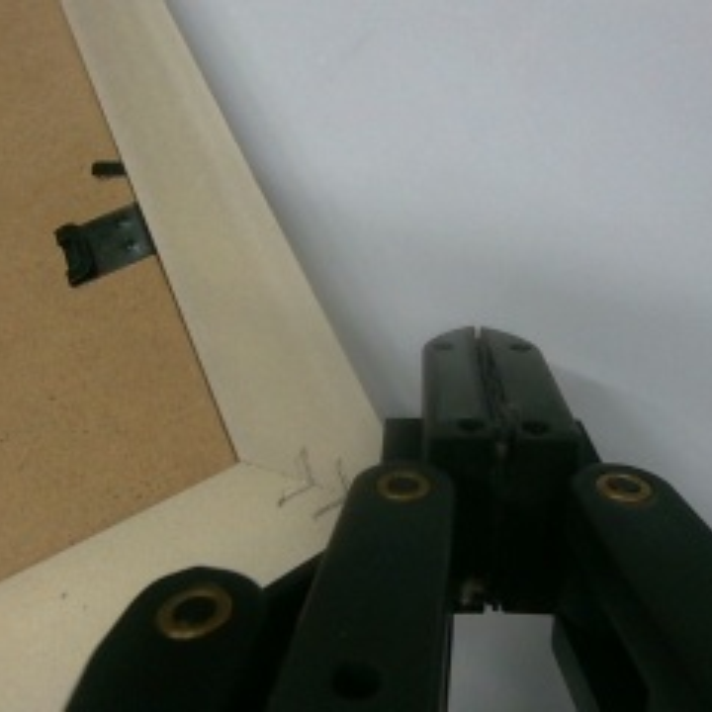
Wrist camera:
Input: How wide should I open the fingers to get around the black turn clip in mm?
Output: 19 mm
